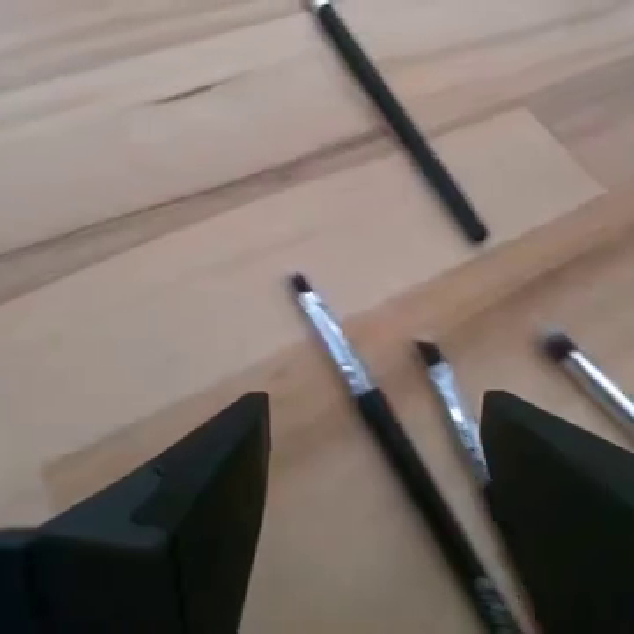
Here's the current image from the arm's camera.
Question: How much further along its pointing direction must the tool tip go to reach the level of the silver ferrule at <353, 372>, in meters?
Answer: 0.03 m

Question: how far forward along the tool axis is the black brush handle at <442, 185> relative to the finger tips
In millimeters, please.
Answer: 78 mm

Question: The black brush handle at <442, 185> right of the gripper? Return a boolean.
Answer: true

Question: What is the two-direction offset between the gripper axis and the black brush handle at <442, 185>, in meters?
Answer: right by 0.02 m / up by 0.04 m

